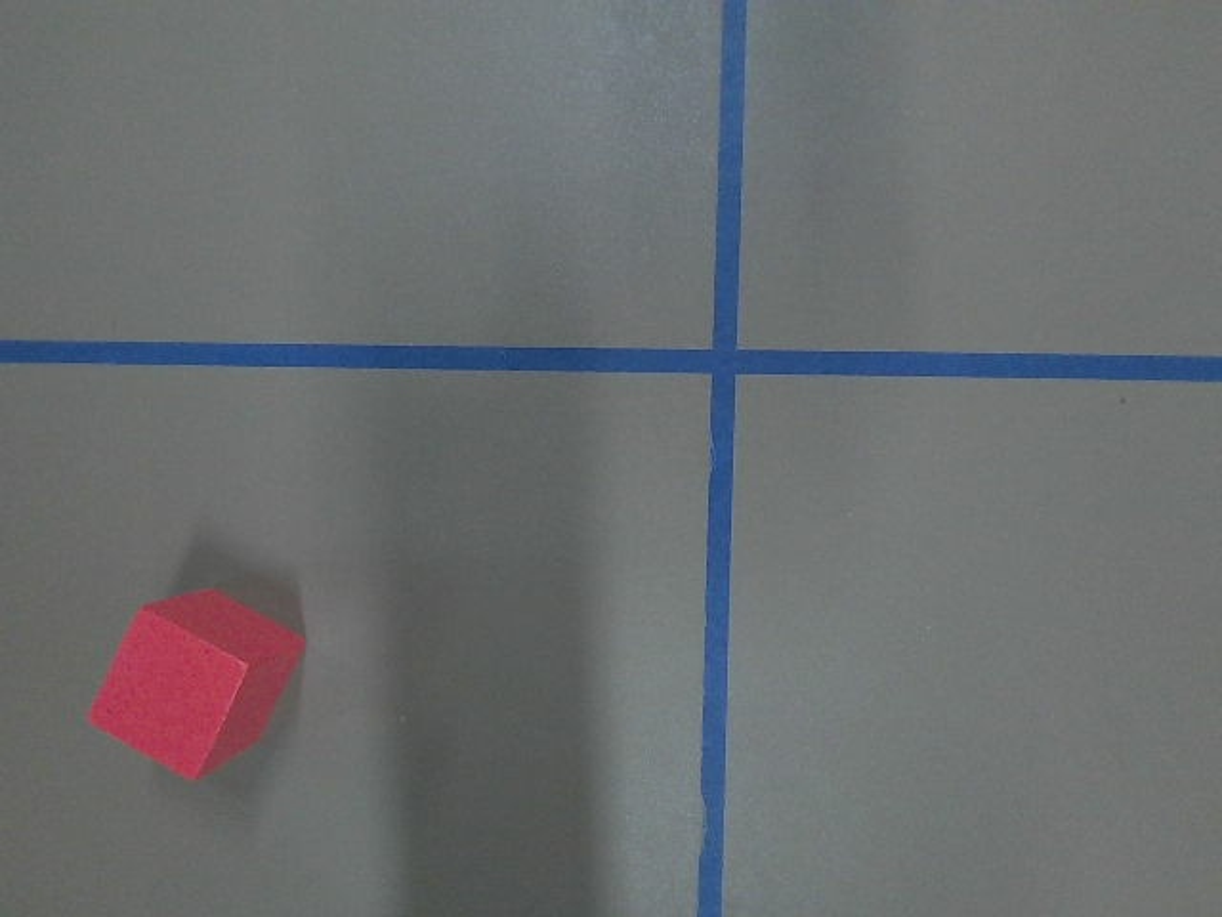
(1) Let me know the depth of the red block. Roughly is fine. Reply in plain English.
Solution: About 0.33 m.
(2) Can you estimate how wide the red block actually is? Roughly is fine. Reply in plain English.
Solution: Something like 0.07 m.
